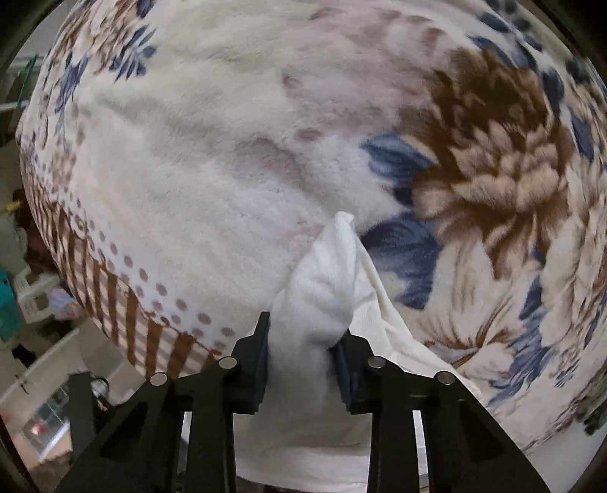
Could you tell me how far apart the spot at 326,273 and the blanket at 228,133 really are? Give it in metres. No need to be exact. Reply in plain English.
Roughly 0.08m in a straight line.
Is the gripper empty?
No, it is holding a piece of white cloth.
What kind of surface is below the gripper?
It is a soft fabric surface printed with flowers, dots and checks.
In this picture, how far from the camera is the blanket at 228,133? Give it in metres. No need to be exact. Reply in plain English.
Its depth is about 0.10m.
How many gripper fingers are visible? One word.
Two
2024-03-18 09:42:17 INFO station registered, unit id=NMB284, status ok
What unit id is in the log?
NMB284
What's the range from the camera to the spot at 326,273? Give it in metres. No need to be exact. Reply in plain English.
It's roughly 0.11m from the lens.
